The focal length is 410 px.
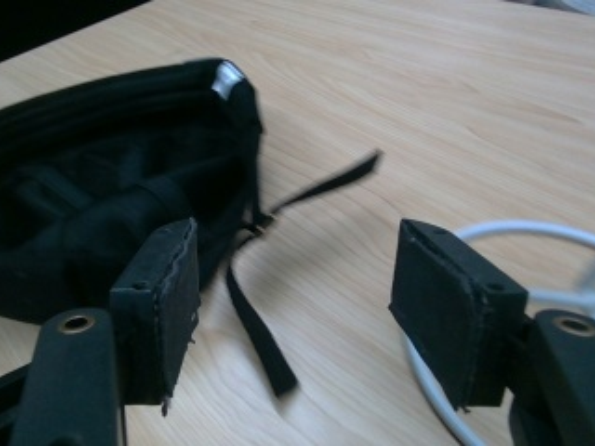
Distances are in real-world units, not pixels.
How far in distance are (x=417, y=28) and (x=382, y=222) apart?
10.56 inches

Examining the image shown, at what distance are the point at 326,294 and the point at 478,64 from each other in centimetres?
26.8

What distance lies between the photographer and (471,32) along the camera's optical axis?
39.9 cm

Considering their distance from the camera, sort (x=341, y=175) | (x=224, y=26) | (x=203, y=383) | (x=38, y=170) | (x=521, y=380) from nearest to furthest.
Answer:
(x=521, y=380) < (x=203, y=383) < (x=341, y=175) < (x=38, y=170) < (x=224, y=26)

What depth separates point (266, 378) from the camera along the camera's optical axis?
17.4 cm

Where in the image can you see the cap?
(54, 223)

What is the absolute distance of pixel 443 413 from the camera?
16.1 cm

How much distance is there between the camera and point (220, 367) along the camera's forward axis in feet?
0.581

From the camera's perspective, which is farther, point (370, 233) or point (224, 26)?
point (224, 26)

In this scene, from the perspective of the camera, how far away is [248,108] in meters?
0.226

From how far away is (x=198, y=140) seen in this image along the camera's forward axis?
284 mm

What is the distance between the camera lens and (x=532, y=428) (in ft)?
0.215

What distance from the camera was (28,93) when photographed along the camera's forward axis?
0.351 m

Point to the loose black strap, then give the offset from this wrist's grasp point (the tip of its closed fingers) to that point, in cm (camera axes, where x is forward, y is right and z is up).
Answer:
[259,339], offset (7.2, -1.6, -4.7)

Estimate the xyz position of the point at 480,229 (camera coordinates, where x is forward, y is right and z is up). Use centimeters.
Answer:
(22.5, 9.7, -0.3)

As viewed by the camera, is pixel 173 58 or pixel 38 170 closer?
pixel 38 170

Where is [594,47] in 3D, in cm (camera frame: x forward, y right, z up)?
(36.8, 25.2, 15.1)

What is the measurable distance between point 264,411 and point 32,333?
4.77 inches

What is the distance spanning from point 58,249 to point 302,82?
9.57 inches
